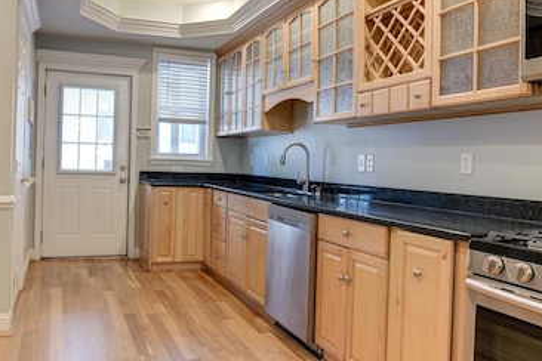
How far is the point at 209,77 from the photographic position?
215 inches

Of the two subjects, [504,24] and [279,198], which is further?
[279,198]

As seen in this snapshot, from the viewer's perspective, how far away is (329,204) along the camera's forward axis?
114 inches

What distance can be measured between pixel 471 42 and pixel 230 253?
255 centimetres

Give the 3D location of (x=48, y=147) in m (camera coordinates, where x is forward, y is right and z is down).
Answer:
(4.78, -2.35, -0.35)

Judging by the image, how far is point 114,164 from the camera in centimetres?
510

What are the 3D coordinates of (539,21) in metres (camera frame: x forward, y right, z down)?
(1.84, 0.97, -0.58)

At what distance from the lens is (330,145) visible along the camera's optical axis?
3.78 meters

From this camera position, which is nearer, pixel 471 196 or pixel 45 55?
pixel 471 196

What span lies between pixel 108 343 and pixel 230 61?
10.7 feet

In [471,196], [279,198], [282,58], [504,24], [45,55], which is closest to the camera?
[504,24]

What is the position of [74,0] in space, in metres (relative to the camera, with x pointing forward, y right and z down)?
(3.72, -1.61, -1.48)

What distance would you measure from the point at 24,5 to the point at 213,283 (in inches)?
110

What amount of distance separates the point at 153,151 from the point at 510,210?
3.80 m

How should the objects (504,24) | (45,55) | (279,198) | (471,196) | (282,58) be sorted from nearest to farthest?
(504,24)
(471,196)
(279,198)
(282,58)
(45,55)

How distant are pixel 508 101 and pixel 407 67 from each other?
1.99 feet

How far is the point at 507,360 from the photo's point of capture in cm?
163

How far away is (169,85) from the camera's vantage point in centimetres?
527

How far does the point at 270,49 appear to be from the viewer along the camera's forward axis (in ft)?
13.5

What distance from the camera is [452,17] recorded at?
230 centimetres

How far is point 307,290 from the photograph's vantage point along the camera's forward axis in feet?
9.15

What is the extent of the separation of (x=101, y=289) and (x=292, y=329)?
185 cm
